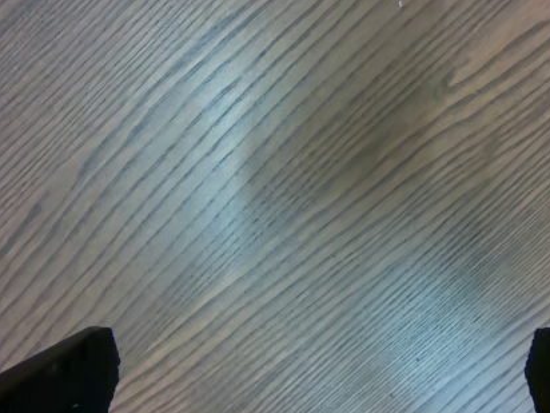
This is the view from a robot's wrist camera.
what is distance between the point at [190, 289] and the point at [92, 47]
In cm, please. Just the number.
16.3
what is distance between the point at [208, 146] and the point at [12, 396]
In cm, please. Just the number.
21.7
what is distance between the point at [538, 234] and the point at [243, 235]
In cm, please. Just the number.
20.1
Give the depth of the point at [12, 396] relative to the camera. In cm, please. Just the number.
7.0
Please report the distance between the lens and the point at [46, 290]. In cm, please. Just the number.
30.4
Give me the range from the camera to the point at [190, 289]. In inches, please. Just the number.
11.8
